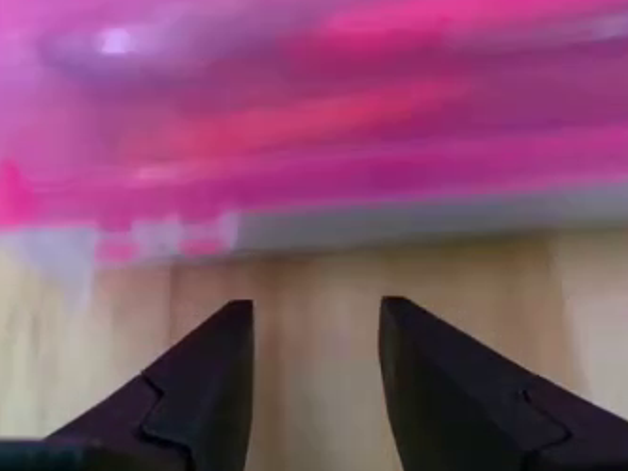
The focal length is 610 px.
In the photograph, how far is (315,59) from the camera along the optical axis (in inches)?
2.84

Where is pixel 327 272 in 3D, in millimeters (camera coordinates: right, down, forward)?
(2, 7, 124)

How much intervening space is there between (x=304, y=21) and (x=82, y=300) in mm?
80

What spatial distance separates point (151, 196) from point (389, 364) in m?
0.047

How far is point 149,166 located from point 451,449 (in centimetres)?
5.3

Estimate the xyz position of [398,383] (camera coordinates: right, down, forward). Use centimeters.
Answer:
(1.3, 2.3, 9.5)

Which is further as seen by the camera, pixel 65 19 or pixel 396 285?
pixel 396 285

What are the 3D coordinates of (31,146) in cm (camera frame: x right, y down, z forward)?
(-3.7, -1.2, 7.7)

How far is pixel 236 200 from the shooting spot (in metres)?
0.086

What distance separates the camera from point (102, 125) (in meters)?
0.076

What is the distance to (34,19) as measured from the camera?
7.1 cm

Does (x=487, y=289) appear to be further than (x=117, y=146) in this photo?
Yes

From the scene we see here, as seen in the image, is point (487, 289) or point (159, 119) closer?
point (159, 119)

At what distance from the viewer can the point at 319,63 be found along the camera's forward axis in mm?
72

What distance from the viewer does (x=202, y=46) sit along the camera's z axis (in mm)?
71

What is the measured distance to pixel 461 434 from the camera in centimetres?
7.5

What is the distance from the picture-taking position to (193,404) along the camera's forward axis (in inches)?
2.63

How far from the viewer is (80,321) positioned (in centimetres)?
12.2

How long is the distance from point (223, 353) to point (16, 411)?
0.196 feet
